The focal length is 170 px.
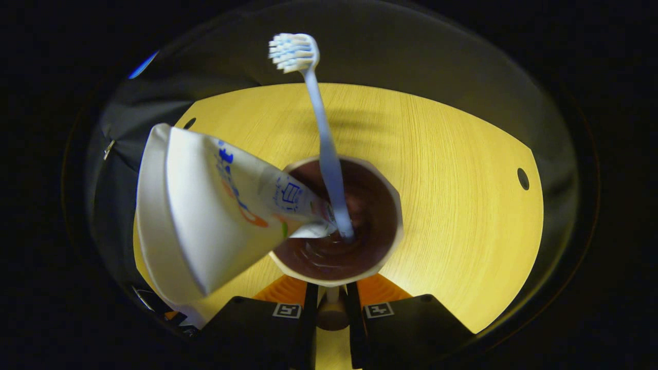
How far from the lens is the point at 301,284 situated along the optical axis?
0.295ft

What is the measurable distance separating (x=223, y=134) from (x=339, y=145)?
22.8cm

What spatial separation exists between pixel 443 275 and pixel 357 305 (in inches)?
6.31

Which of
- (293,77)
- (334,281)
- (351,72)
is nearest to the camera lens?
(334,281)

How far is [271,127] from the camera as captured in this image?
244mm

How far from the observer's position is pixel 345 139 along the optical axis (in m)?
0.220

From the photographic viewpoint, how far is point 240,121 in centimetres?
26.2

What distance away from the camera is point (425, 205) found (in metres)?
0.177

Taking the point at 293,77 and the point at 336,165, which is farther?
the point at 293,77

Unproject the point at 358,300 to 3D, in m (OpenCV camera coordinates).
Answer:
(0.016, 0.069, 0.071)

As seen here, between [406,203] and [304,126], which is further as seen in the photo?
[304,126]

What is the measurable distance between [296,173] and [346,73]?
0.268 m

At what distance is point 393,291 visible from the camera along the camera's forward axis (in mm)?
75

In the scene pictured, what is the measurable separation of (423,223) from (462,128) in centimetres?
21.8

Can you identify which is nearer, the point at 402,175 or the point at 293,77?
the point at 402,175

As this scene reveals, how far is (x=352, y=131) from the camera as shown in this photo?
0.730 feet

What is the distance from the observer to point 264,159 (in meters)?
0.224

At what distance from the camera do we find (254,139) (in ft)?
0.789

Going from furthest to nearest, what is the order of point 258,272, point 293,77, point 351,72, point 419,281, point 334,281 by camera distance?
point 293,77 → point 351,72 → point 258,272 → point 419,281 → point 334,281

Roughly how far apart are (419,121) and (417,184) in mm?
127

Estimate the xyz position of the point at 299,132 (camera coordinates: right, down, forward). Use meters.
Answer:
(-0.046, -0.098, 0.233)

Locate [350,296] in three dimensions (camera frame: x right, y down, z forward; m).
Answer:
(0.012, 0.070, 0.076)
